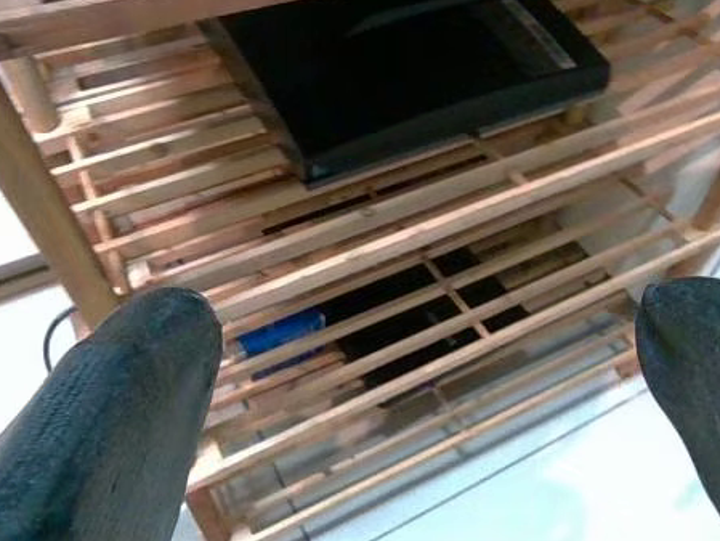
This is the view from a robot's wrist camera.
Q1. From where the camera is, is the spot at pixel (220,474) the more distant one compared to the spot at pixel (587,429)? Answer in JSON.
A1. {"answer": false}

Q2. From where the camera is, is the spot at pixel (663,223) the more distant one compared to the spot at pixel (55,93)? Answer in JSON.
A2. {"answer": true}

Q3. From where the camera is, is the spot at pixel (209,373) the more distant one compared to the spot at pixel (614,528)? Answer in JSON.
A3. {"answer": false}

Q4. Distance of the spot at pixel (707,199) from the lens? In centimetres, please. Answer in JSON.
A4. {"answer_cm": 64.1}

